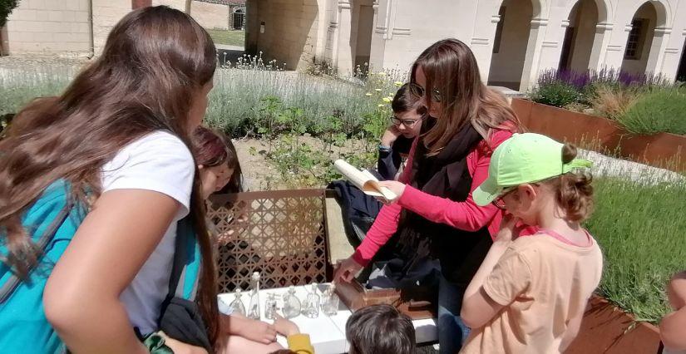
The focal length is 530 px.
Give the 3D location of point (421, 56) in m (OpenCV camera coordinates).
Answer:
(0.33, -0.50, 2.19)

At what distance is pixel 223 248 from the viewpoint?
2633 mm

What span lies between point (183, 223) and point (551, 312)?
45.9 inches

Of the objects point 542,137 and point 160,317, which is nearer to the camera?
point 160,317

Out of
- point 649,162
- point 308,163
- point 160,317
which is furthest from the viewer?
point 649,162

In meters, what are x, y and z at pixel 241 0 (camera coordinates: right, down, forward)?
(-8.74, -15.23, 45.72)

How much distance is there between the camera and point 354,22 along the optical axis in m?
15.8

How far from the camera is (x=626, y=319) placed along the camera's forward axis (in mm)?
2434

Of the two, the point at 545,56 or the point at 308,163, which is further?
the point at 545,56

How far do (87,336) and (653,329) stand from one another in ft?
7.64

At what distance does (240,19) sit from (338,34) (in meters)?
32.7

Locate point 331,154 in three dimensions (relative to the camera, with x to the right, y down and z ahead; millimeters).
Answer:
(-128, -251, 5812)

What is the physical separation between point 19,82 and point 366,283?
19.7 feet

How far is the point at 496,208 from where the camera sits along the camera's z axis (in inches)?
81.2

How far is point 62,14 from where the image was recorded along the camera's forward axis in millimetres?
14703

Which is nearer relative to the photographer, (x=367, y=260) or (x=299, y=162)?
(x=367, y=260)

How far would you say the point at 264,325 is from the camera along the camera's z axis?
2148 mm

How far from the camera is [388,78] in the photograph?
1011 centimetres

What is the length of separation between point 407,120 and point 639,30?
20.7m

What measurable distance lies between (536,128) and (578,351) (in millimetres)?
8239

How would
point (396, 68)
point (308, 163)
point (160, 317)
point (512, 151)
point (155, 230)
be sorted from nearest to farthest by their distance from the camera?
point (155, 230), point (160, 317), point (512, 151), point (308, 163), point (396, 68)

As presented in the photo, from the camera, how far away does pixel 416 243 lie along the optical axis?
7.95 feet

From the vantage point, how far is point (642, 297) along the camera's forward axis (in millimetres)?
2529
